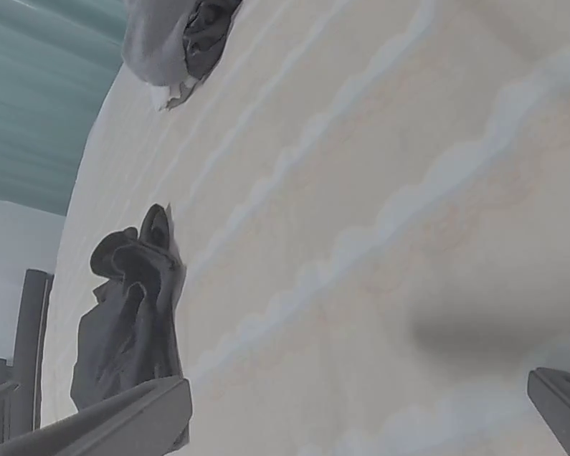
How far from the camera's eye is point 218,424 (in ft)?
0.710

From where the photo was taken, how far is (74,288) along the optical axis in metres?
0.833

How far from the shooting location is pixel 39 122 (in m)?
1.970

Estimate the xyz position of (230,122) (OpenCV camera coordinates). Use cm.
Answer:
(-4.6, -8.5, 29.9)

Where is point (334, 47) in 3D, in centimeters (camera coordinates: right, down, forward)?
(2.7, -10.7, 20.5)

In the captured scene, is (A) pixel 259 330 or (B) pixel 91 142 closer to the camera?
(A) pixel 259 330

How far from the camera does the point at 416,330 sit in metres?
0.124

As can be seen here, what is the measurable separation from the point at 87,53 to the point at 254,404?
1.994 m

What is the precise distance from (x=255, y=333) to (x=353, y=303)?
0.241 ft

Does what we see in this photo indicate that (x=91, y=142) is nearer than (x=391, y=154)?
No

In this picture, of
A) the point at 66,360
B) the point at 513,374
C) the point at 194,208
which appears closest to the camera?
the point at 513,374

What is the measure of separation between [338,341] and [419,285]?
0.151 feet

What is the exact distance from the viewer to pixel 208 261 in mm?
271

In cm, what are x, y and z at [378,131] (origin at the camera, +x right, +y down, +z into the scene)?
(4.2, -4.3, 16.0)

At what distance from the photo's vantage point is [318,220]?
18.0 centimetres

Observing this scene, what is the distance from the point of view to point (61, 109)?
1924 millimetres

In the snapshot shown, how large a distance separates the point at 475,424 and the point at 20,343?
2.871 meters

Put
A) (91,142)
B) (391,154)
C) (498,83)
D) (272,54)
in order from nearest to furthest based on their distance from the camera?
(498,83)
(391,154)
(272,54)
(91,142)

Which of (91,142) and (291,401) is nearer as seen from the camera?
(291,401)

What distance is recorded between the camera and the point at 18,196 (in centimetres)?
249.5

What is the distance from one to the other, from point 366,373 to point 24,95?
2347 millimetres

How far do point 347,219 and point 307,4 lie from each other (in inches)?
7.17

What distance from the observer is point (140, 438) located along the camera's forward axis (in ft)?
0.250
